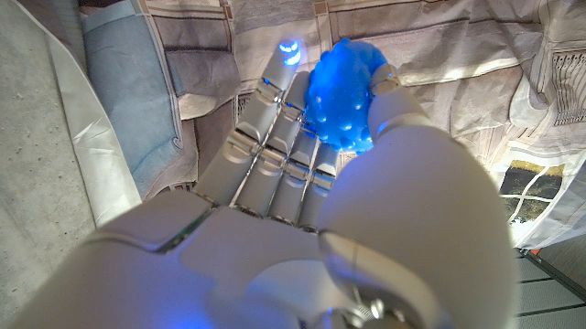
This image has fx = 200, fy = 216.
### From the camera's point of view, is point (116, 62) or point (172, 171) farther away?
point (172, 171)

### From the camera's point of view, is point (493, 77) or point (79, 171) farther away?
point (493, 77)

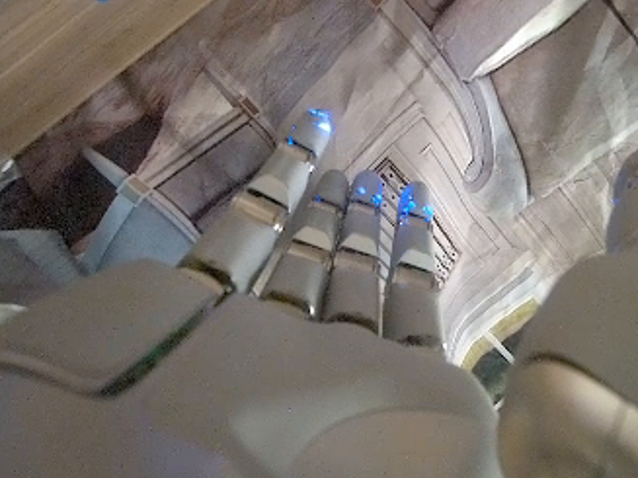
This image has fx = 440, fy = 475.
### From the camera's point of view, is point (114, 121) or point (586, 147) farther away?
point (114, 121)

### From the camera's point of view, is point (248, 39) or point (516, 332) farther away?
point (516, 332)

